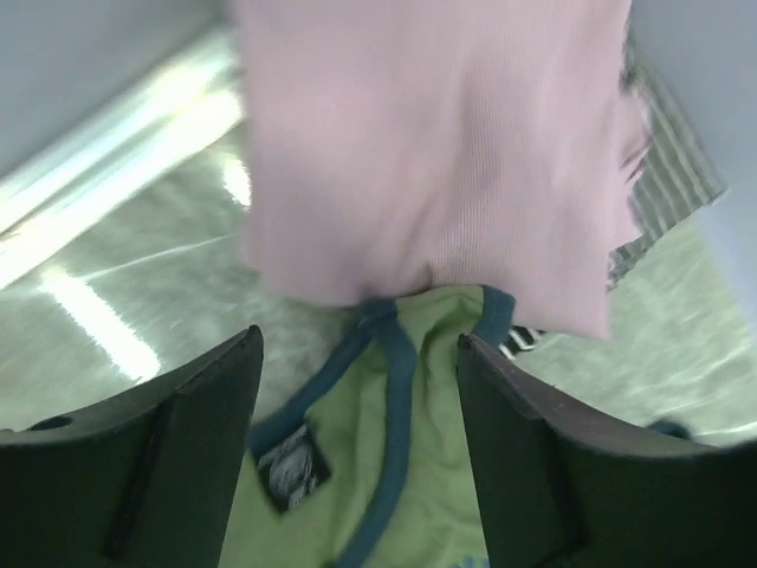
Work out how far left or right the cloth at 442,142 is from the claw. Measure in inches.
About 1.4 in to the right.
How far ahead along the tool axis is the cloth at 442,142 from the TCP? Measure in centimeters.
Something like 10.6 cm.
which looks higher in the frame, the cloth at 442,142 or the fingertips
In the frame, the cloth at 442,142 appears higher than the fingertips.
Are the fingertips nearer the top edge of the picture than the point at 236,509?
Yes.
